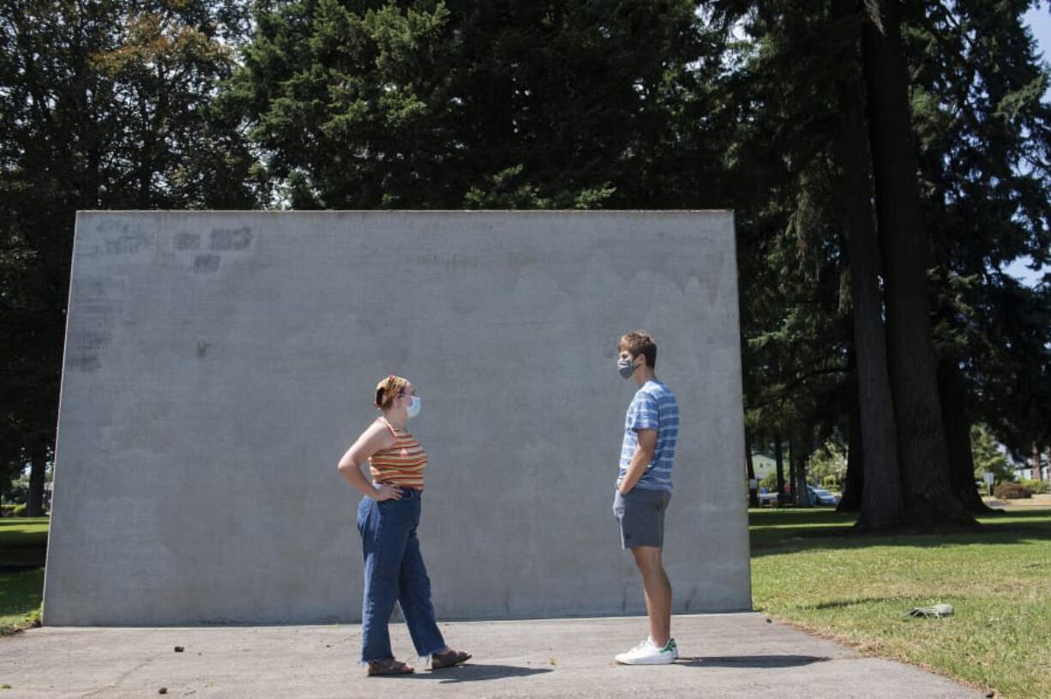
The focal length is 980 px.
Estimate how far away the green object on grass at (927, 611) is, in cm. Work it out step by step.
Edges: (907, 613), (954, 609)
Actual span ≈ 36.0 cm
Span in the image = √((954 − 907)² + (613 − 609)²) = 47 px
Depth = focal length × actual span ÷ span in the image = 980 × 36.0 ÷ 47 = 750.6 cm
